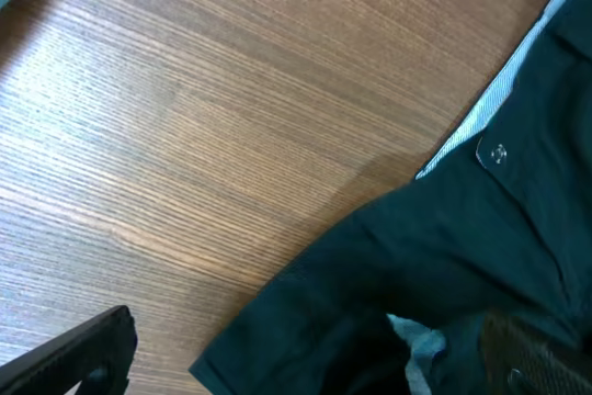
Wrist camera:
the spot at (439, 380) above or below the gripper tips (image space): below
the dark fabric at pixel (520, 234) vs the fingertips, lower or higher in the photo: higher
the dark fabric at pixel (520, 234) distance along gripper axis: 0.18 metres
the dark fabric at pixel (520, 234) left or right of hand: right
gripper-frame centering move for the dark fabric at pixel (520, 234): 0.17 metres to the right / 0.08 metres down
